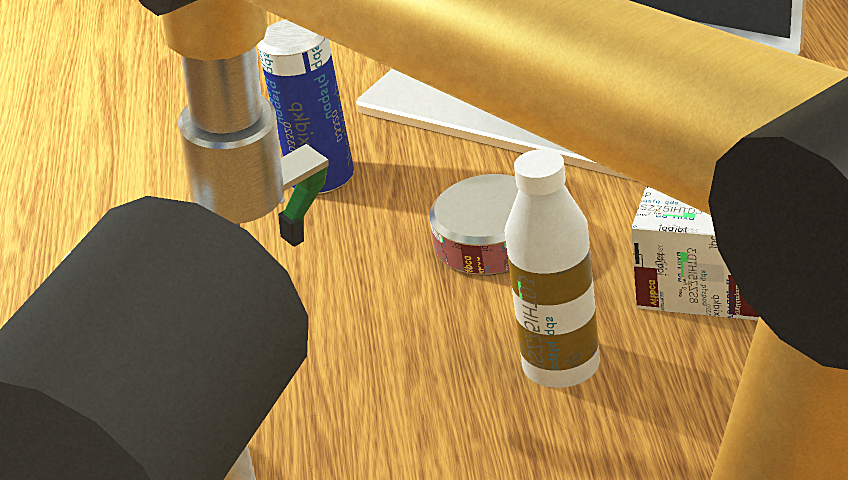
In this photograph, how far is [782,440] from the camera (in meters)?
0.516

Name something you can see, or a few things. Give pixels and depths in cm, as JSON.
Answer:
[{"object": "can", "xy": [306, 97], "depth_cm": 116.0}]

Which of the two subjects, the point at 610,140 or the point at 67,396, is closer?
the point at 67,396

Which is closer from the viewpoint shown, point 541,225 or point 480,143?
point 541,225

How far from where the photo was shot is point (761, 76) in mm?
476

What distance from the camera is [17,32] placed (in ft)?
4.976

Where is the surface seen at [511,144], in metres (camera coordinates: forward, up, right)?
(1.224, 0.076, 0.069)

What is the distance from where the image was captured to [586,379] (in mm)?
1004

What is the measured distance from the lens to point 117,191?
1262mm

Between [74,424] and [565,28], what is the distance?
22.2cm

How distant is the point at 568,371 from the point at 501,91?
0.453 meters

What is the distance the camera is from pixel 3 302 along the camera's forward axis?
116.1 centimetres

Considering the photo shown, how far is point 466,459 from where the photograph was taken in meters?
0.962

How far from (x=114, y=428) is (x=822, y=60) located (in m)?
0.958

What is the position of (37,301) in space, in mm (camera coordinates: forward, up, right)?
(476, -19, -119)

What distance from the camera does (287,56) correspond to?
3.735 ft

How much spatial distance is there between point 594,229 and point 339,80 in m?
0.327

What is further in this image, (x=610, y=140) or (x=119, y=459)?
(x=610, y=140)
